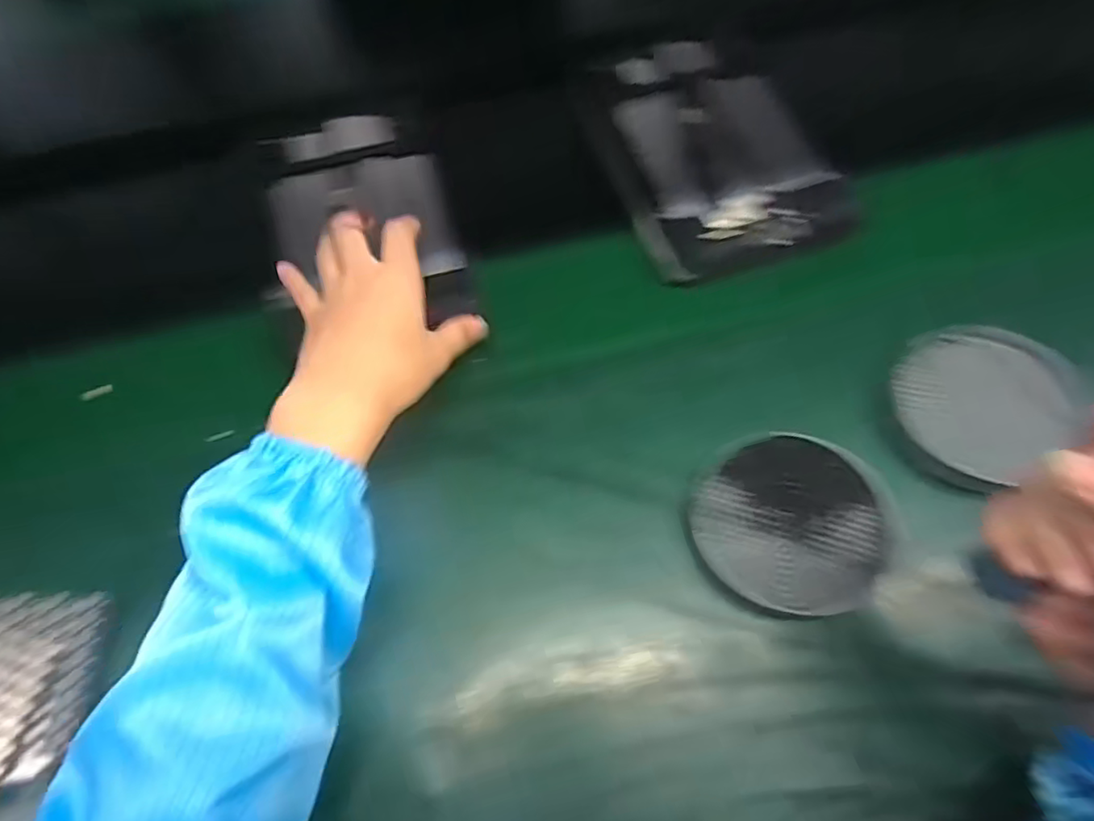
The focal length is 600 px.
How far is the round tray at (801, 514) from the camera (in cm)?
37.3
